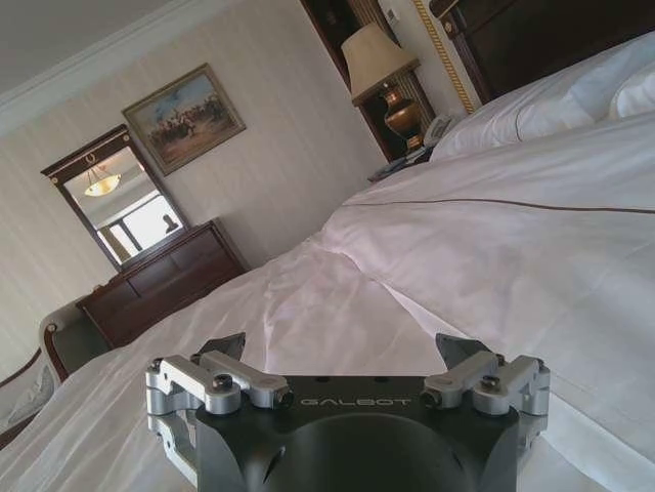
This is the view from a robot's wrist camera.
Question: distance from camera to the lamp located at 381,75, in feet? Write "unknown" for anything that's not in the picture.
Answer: Roughly 6.8 ft.

